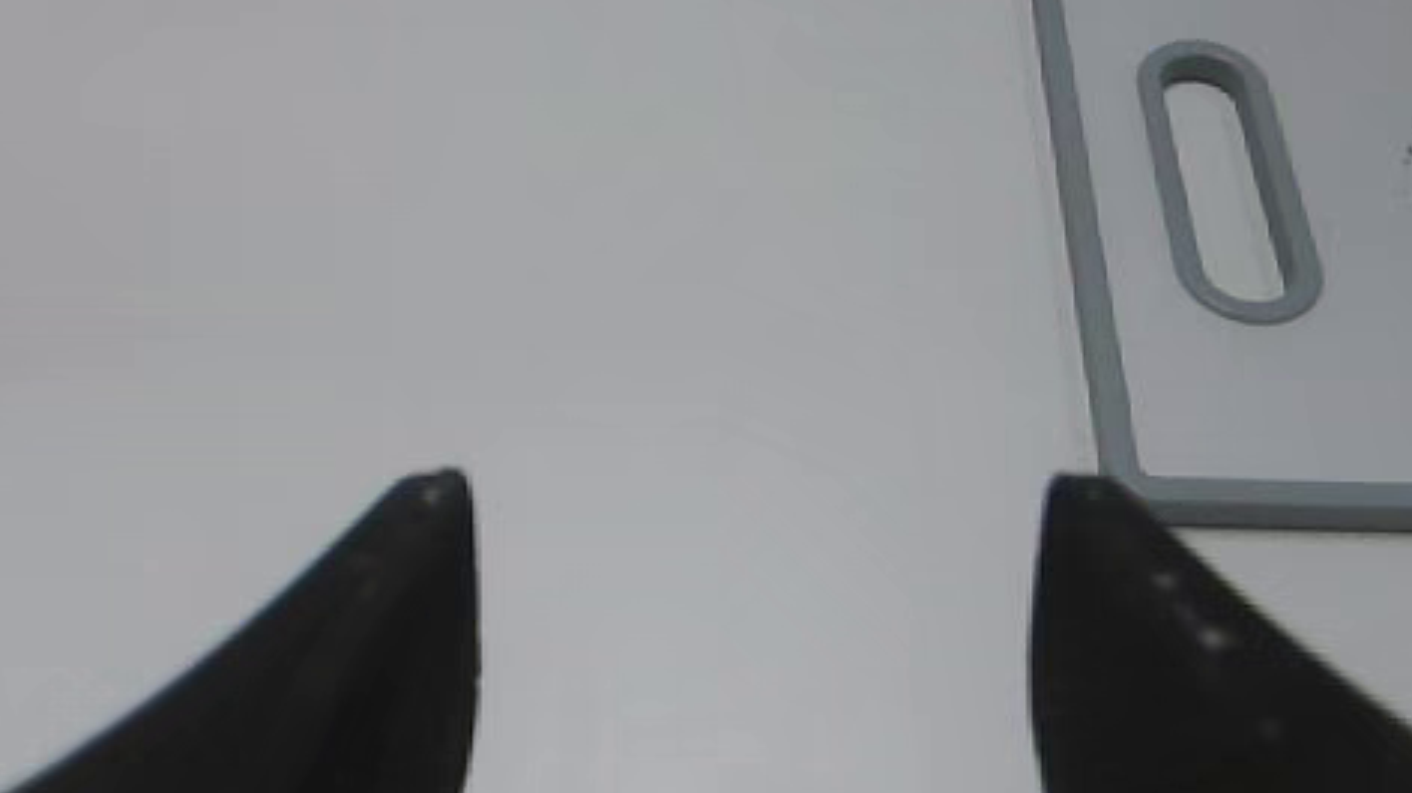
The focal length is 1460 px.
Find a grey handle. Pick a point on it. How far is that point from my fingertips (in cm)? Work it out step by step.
Where the fingertips would meet: pixel (753, 587), depth ≈ 12.0 cm
Grey handle: pixel (1207, 64), depth ≈ 47.6 cm
Ahead = object depth - fingertip depth = 47.6 - 12.0 = 35.6 cm
Right of the fingertips ≈ 15.3 cm
Down from the fingertips ≈ -7.3 cm
Distance = √(ahead² + right² + down²) = √(35.6² + 15.3² + (-7.3)²) = 39.4 cm
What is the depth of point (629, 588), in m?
0.371
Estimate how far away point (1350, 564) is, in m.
0.368
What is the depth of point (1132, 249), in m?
0.427
